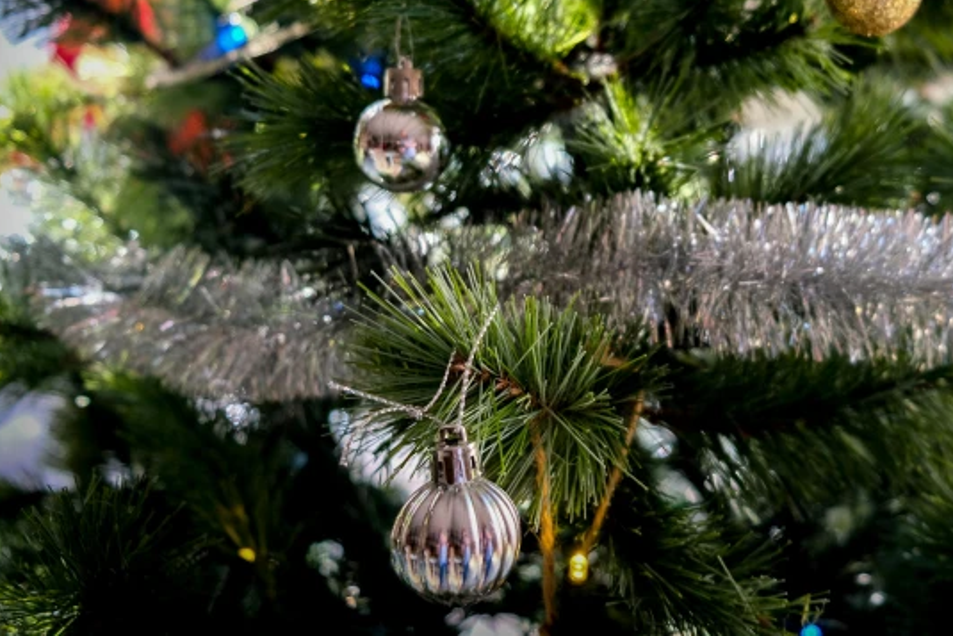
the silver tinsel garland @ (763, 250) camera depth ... 55.2 cm.
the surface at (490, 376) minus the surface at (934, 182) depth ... -17.0 cm.
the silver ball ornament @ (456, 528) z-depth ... 45.9 cm.
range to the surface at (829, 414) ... 59.7 cm.
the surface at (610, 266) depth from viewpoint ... 55.9 cm.
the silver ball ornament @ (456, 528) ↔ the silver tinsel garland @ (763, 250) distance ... 15.5 cm.
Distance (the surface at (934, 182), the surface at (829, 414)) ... 11.7 cm.
